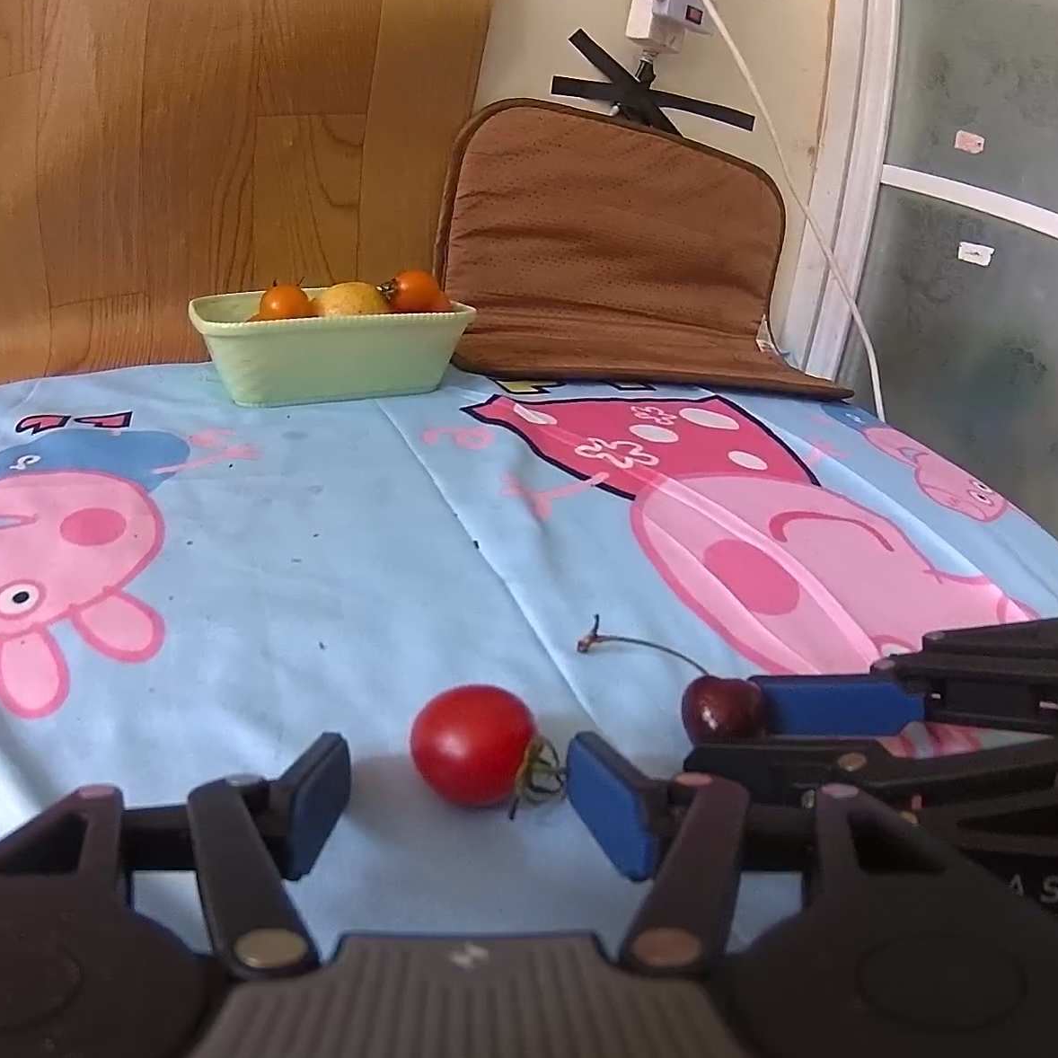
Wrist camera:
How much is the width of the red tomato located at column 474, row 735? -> Around 3 cm across.
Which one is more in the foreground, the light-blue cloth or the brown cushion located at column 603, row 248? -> The closer one is the light-blue cloth.
